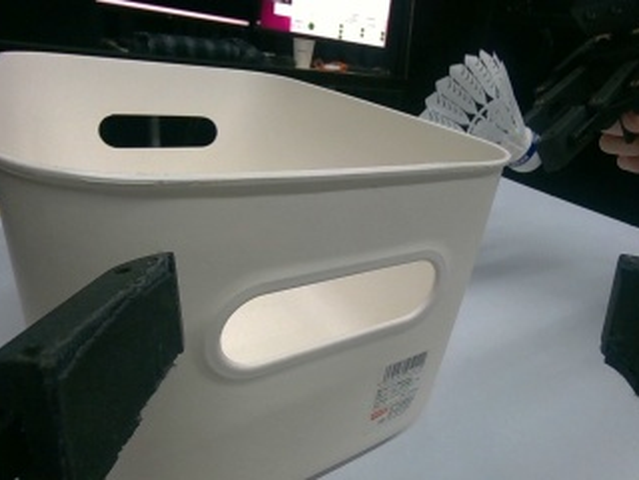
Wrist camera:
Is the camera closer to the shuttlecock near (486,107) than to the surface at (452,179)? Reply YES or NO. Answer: NO
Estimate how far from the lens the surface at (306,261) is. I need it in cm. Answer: 14
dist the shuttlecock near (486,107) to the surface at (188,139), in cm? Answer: 127
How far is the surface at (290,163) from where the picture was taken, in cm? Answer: 34
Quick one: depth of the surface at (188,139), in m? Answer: 1.40
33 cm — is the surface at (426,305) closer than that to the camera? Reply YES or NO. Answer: YES
